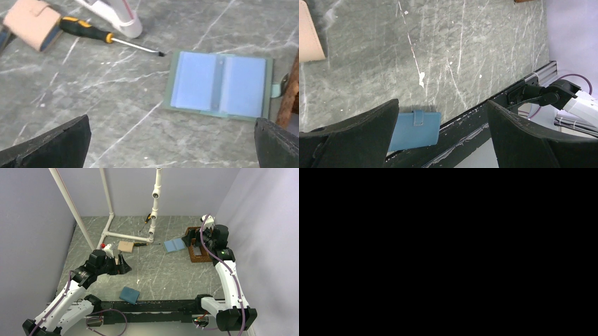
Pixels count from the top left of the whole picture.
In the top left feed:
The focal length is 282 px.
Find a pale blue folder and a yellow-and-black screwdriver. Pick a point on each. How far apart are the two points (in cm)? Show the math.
Pale blue folder: pixel (218, 84), depth ≈ 43.5 cm
Yellow-and-black screwdriver: pixel (90, 32), depth ≈ 48.5 cm
Difference in the image plane ≈ 23.4 cm
Depth difference = 48.5 − 43.5 = 5.0 cm
Distance = √(difference in the image plane² + depth difference²) = √(23.4² + 5.0²) = 23.9 cm
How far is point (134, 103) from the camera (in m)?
0.452
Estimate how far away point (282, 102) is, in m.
0.390
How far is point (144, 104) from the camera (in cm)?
44.9
